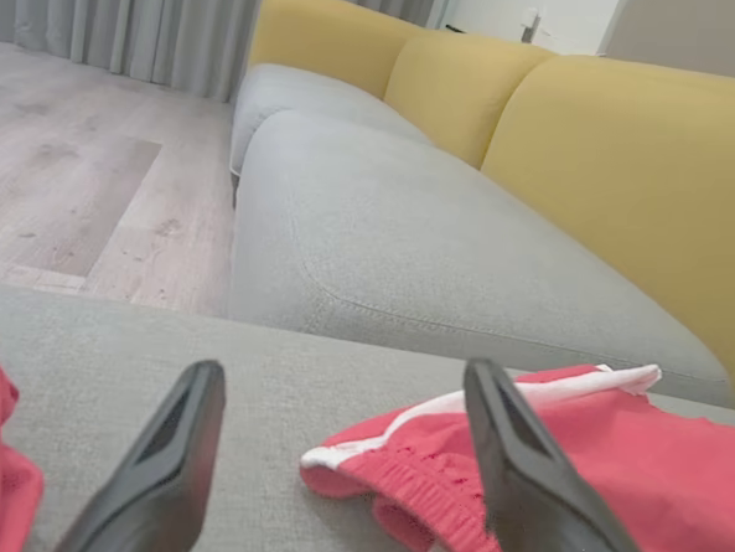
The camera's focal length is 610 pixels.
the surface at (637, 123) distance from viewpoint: 1.1 metres
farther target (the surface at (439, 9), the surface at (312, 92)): The surface at (439, 9)
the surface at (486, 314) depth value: 0.6 metres
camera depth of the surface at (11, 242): 1.2 metres
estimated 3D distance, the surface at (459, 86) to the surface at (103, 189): 1.1 metres
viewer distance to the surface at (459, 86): 1.9 metres
